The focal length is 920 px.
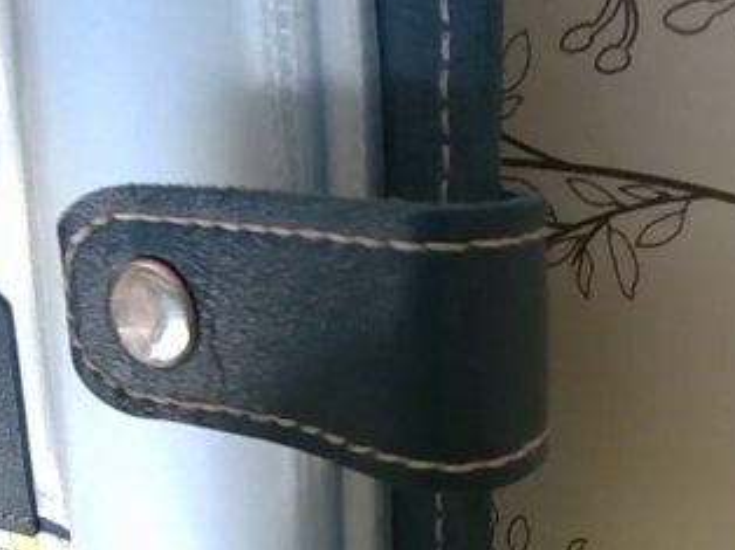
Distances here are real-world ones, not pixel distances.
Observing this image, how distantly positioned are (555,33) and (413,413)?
4.6cm

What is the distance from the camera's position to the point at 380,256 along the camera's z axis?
2.49 inches

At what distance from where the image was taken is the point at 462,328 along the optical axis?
0.063 meters

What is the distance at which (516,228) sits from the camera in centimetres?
6.3

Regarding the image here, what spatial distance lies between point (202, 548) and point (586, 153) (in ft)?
0.193

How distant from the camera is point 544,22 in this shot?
93mm

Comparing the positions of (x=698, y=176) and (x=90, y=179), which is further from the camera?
(x=90, y=179)

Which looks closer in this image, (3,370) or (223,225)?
(223,225)

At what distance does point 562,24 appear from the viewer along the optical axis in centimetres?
9.2

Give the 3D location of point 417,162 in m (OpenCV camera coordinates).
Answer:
(0.004, -0.009, 0.074)

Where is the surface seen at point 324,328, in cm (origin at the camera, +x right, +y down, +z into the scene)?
(-0.3, 0.4, 6.7)

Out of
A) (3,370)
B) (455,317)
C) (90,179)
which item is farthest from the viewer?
(3,370)

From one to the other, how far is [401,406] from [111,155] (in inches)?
2.12

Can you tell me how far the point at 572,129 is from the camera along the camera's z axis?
0.305 feet

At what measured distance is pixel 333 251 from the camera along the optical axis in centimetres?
6.5

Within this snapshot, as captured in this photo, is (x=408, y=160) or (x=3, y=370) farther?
(x=3, y=370)

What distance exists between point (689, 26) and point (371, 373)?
0.150ft

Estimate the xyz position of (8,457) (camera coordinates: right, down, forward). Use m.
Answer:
(-0.061, 0.031, 0.152)

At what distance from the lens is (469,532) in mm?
79

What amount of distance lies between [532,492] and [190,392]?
0.045 meters

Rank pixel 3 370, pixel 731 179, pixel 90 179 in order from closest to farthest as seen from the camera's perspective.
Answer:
pixel 731 179 < pixel 90 179 < pixel 3 370

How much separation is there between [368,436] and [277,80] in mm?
31

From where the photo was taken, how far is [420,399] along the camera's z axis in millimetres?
65
